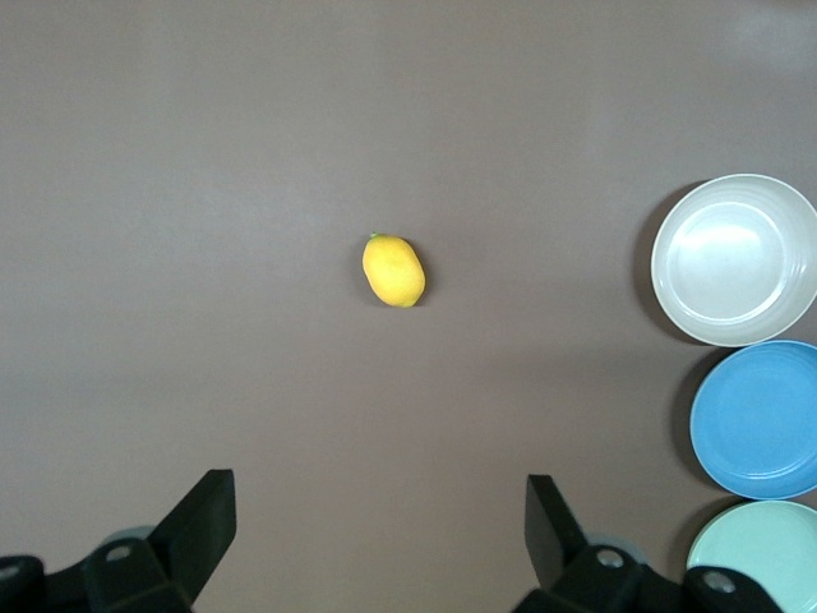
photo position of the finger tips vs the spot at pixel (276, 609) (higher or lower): Higher.
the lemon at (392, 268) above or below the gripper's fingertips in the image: Above.
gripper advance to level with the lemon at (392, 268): 384 mm.
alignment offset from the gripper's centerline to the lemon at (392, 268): Left by 12 mm, up by 76 mm.
